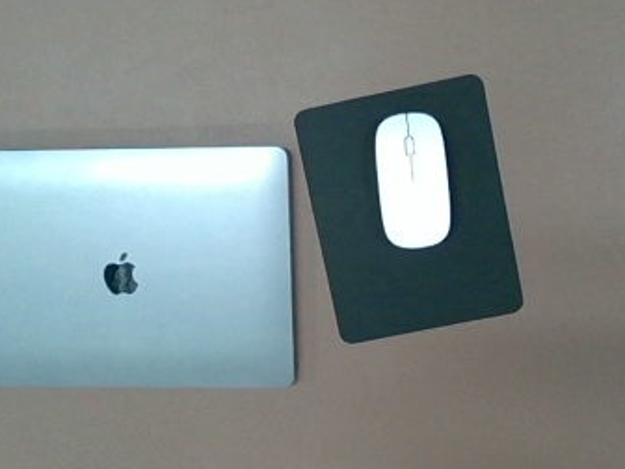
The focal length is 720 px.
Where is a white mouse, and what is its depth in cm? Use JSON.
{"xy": [408, 142], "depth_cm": 59.7}
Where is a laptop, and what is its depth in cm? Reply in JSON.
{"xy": [119, 268], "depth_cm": 63.2}
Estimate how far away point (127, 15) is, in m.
0.611
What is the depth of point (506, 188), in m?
0.622
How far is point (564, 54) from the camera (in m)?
0.605
